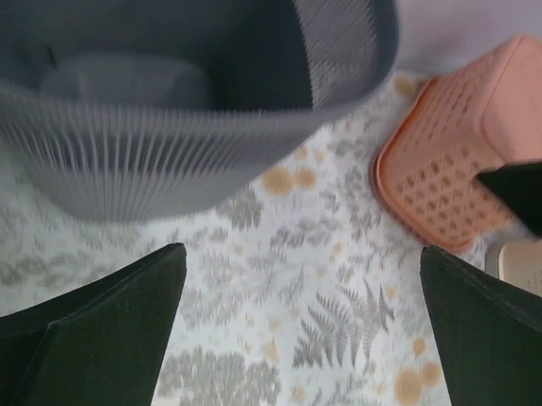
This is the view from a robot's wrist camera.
What depth would a depth sensor at the camera report for the surface at 86,208? Answer: around 0.360m
The surface at 36,249 vs the surface at 417,150, which is nearer the lens? Answer: the surface at 36,249
What's the camera's distance to the surface at 67,298? Answer: around 0.098m
Compared with the surface at 453,25, is the surface at 183,43 farther from the camera? Answer: no
Depth of the surface at 126,21 from the viewer? Answer: around 0.428m
how far between the surface at 183,43 and the surface at 126,21 Answer: around 0.064m
